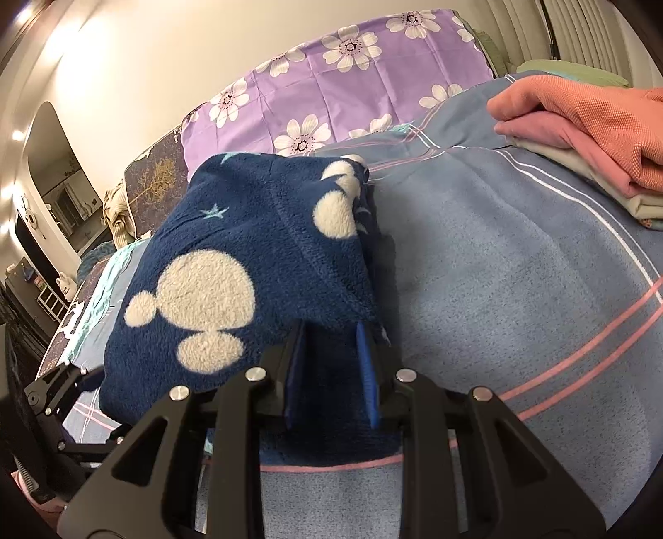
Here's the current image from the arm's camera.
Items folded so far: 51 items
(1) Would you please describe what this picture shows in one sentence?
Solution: A black gripper is holding a folded navy fleece item with cream spots on a bed with a blue-grey cover, with a purple flowered fabric item behind it and a stack of folded cloths to the right.
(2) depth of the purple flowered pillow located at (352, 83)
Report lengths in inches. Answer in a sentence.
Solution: The purple flowered pillow located at (352, 83) sits 31.6 inches from the camera.
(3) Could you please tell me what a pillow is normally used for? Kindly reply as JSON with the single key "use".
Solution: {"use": "resting the head on while sleeping or lying down"}
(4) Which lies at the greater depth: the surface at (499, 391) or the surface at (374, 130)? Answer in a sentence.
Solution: Of the surface at (499, 391) and the surface at (374, 130), the one farther from the camera is the surface at (374, 130).
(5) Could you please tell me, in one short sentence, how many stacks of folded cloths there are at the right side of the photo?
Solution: There is one stack of folded cloths.
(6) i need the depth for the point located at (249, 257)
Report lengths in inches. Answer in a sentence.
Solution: The range from the camera to the point located at (249, 257) is 5.6 inches.
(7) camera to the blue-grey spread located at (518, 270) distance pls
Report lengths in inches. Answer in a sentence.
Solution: The camera is separated from the blue-grey spread located at (518, 270) by 4.7 inches.
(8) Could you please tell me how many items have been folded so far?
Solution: 51 items
